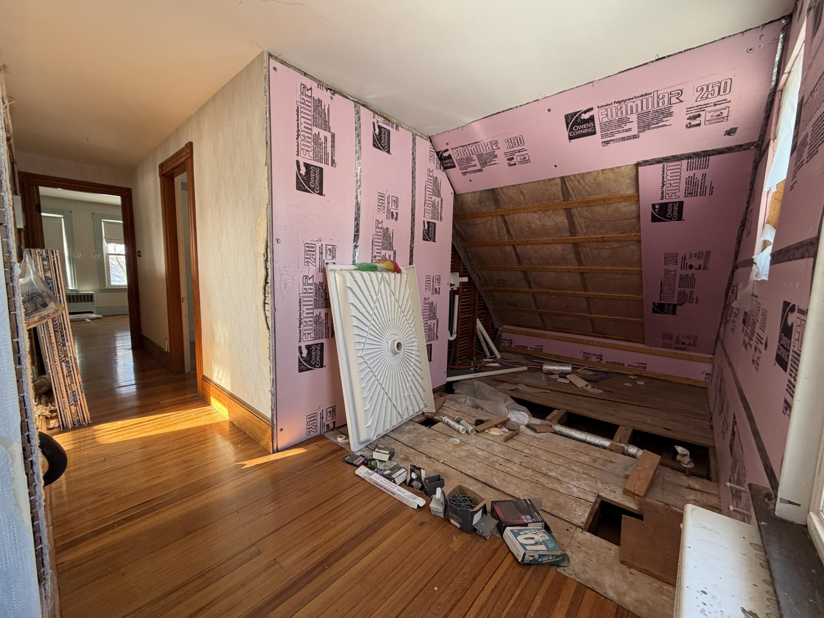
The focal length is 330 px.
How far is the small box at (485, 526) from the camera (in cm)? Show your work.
Edge pixels: (491, 516), (479, 535)
Real size ≈ 10.1 cm
Size in the image = √((491 - 479)² + (535 - 516)²) = 22 px
Distance from the camera = focal length · real size / size in the image = 330 · 10.1 / 22 = 151.5 cm
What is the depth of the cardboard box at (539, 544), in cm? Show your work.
Edge pixels: (504, 531), (568, 563)
Real size ≈ 29.8 cm
Size in the image = √((568 - 504)² + (563 - 531)²) = 72 px
Distance from the camera = focal length · real size / size in the image = 330 · 29.8 / 72 = 136.6 cm
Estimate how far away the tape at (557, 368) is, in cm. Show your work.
Edge pixels: (541, 367), (572, 369)
Real size ≈ 36.3 cm
Size in the image = √((572 - 541)² + (369 - 367)²) = 31 px
Distance from the camera = focal length · real size / size in the image = 330 · 36.3 / 31 = 386.4 cm
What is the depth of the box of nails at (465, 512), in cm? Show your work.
Edge pixels: (446, 494), (481, 517)
Real size ≈ 19.5 cm
Size in the image = √((481 - 446)² + (517 - 494)²) = 42 px
Distance from the camera = focal length · real size / size in the image = 330 · 19.5 / 42 = 153.2 cm
